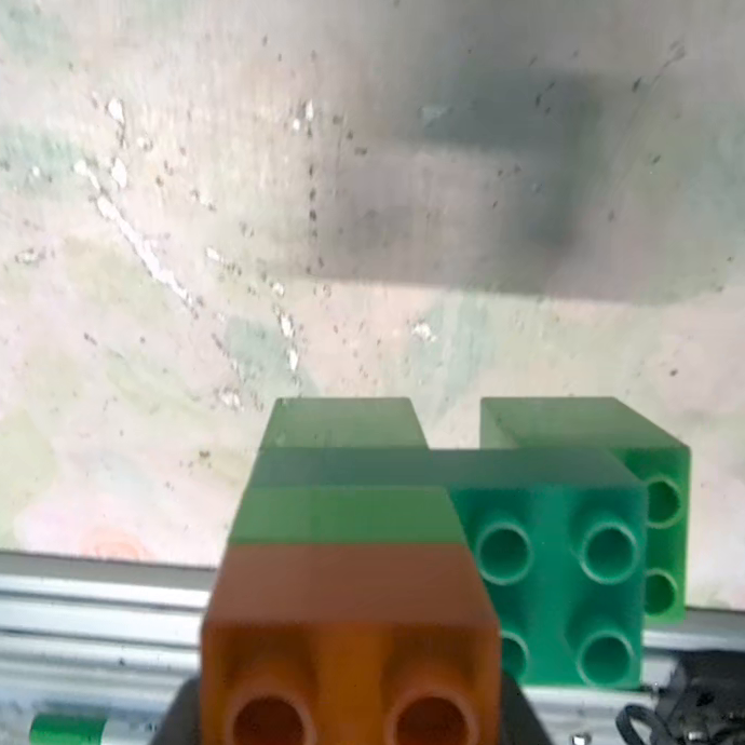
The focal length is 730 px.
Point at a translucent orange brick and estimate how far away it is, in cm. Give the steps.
Location: (353, 636)
Edges: (202, 728), (498, 728)
Size in the image = 498 - 202 = 296 px
Actual size ≈ 2.7 cm
Distance from the camera = focal length · actual size / size in the image = 730 · 2.7 / 296 = 6.7 cm
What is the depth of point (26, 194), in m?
0.196
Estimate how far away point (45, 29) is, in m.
0.169
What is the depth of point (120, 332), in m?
0.221
